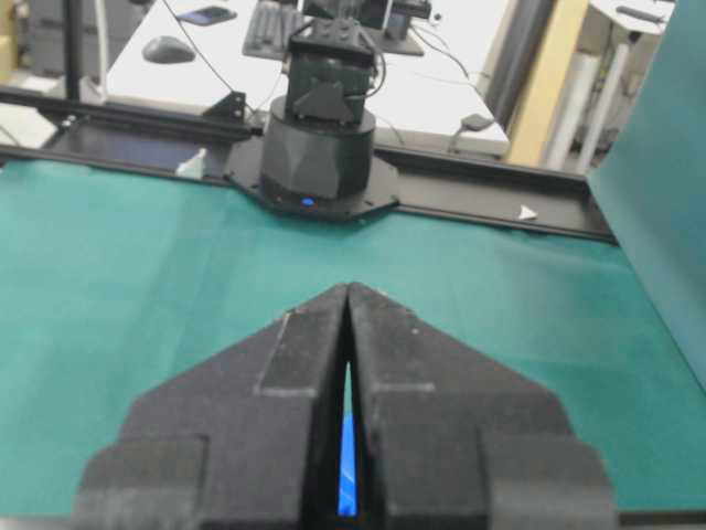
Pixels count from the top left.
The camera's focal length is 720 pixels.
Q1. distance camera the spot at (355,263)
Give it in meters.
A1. around 0.706 m

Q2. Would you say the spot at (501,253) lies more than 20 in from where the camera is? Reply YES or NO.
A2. YES

